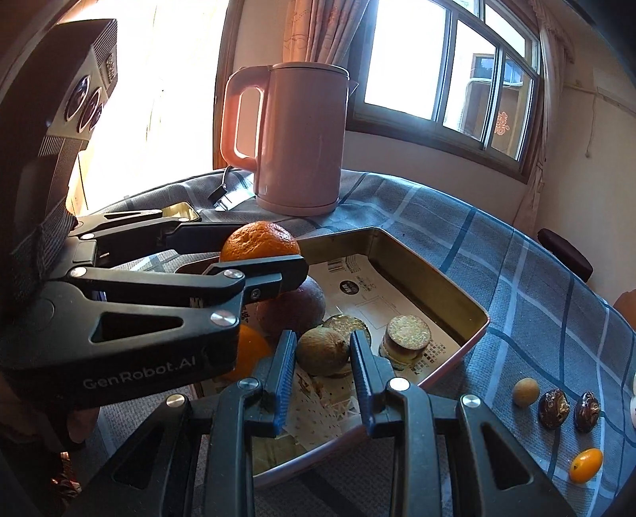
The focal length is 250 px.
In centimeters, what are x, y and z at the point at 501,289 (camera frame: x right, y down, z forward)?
(22.8, 1.9, 24.7)

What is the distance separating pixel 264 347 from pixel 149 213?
0.112m

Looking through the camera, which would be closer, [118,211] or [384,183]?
[118,211]

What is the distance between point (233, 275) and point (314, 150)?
0.936 ft

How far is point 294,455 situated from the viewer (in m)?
0.110

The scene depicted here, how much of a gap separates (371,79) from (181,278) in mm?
1303

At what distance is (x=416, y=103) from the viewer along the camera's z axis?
3.416 feet

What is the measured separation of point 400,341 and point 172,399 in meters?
0.135

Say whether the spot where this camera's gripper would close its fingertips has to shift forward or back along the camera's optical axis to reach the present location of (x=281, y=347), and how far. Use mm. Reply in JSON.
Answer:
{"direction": "back", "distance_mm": 26}

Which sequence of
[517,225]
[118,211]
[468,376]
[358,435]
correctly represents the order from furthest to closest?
[517,225] > [118,211] > [468,376] > [358,435]

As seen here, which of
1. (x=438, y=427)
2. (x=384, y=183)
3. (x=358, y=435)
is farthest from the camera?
(x=384, y=183)

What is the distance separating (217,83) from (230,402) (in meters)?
1.092

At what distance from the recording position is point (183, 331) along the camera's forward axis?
0.052 metres

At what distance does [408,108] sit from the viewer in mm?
1053

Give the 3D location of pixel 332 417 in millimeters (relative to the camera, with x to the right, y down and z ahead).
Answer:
(7, 89, 133)

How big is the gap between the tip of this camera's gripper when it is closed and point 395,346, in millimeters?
55

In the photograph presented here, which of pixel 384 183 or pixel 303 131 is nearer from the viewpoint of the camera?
pixel 303 131

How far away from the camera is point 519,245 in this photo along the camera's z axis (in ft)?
0.909

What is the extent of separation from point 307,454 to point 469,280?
0.275 metres

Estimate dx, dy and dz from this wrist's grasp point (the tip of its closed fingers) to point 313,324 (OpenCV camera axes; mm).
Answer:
(-6, -4, 27)

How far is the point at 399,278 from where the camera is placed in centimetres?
24.0

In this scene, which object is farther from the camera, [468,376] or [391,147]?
[391,147]

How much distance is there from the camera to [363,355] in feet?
0.313

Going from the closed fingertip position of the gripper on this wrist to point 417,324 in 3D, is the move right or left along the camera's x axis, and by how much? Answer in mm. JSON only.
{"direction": "right", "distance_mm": 68}

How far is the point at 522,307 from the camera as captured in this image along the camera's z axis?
22.7 centimetres

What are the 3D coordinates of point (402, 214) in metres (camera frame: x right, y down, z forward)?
(0.125, -0.090, 0.353)

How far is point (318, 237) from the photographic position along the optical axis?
0.213 m
